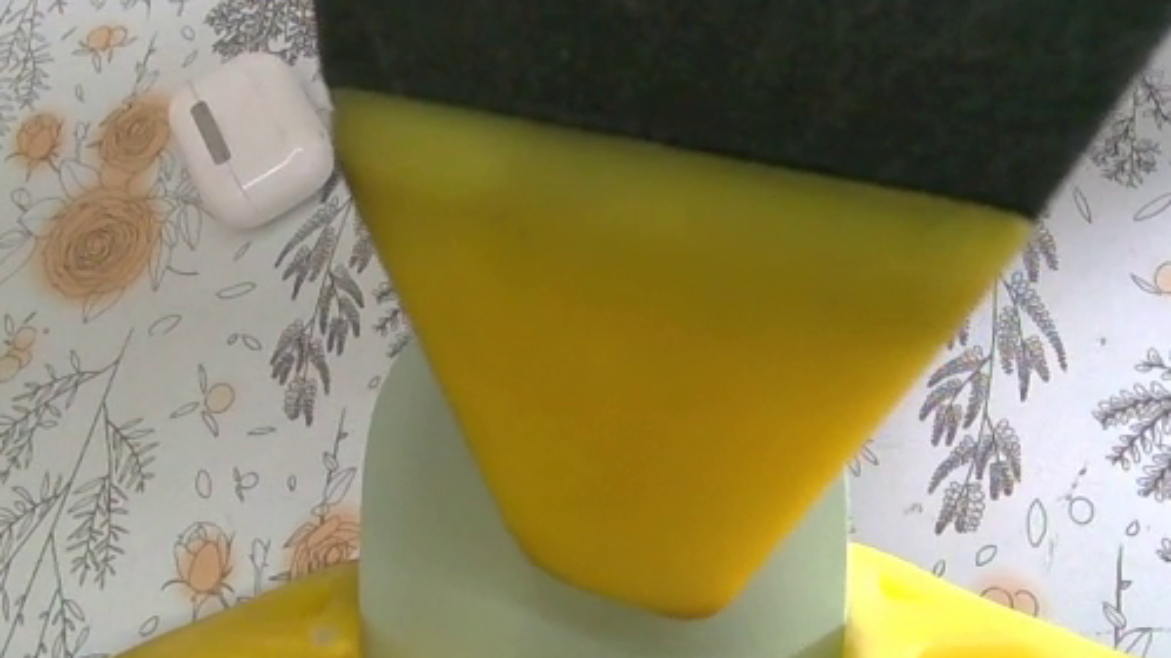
Any idea how wide the white charging case is?
0.043 metres.

